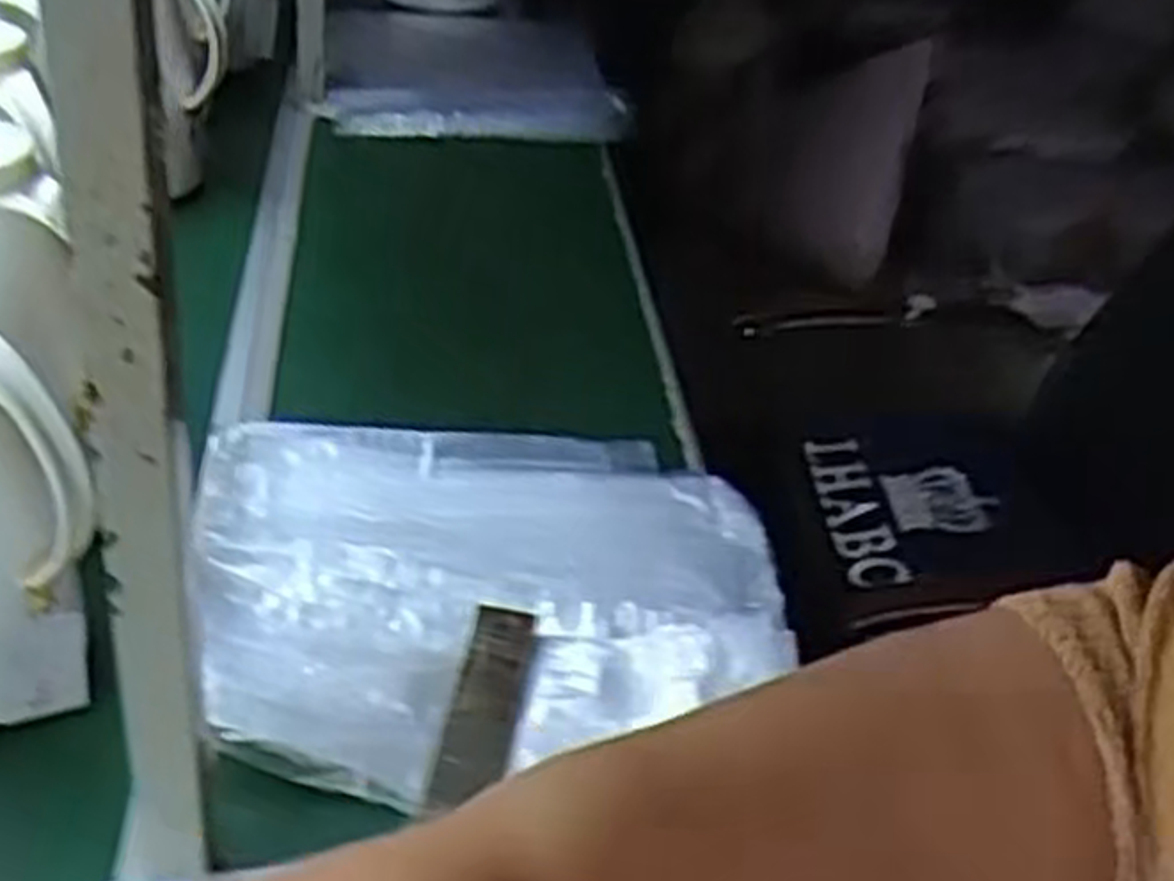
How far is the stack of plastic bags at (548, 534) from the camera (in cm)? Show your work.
Edges: (193, 610), (793, 641)
Physical span ~ 39.5 cm
Span in pixels = sqrt((793 - 193)**2 + (641 - 610)**2) = 601 px
Focal length ~ 1370 px
Distance = focal length * physical span / span in pixels = 1370 * 39.5 / 601 = 90.0 cm
